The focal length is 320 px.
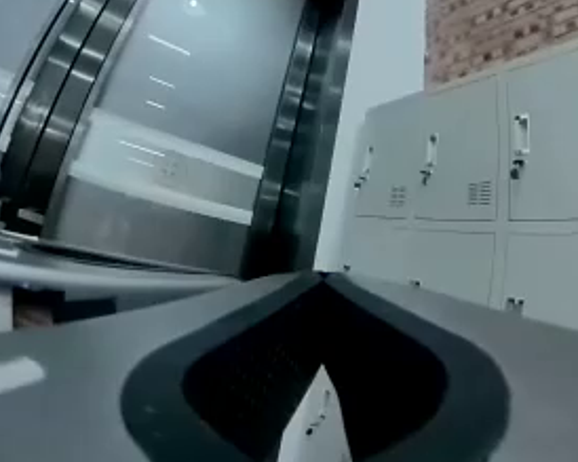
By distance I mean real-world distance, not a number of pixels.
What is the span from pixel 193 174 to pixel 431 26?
1495 mm

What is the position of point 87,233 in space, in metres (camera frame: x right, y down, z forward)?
(-0.675, 0.040, 1.038)

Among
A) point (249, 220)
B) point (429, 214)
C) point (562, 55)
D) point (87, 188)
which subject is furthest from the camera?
point (249, 220)

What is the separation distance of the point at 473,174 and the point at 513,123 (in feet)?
0.572

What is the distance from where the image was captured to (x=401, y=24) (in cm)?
135.4

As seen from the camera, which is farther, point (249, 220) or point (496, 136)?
point (249, 220)

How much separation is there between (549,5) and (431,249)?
1.162m

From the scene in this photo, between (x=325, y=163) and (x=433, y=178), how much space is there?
1.386 feet

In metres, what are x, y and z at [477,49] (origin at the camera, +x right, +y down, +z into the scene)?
(0.887, -0.802, 1.151)

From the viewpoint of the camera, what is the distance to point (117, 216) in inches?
42.27

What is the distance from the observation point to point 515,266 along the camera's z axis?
2.137 feet

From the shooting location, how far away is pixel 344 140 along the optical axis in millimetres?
1213

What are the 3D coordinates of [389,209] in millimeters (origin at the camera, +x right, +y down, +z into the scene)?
(328, -60, 1032)

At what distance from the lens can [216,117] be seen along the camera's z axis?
118.5cm

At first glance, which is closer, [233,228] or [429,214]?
[429,214]

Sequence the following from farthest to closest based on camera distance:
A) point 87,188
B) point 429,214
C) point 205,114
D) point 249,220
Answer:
1. point 249,220
2. point 205,114
3. point 87,188
4. point 429,214

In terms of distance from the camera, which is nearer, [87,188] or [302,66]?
[87,188]

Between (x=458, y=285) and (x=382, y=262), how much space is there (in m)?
0.283

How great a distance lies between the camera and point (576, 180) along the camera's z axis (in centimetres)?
52.9

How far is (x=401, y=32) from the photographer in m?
1.349

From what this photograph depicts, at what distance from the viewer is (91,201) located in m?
1.032

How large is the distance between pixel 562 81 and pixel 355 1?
1030mm

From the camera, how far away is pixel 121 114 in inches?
40.74
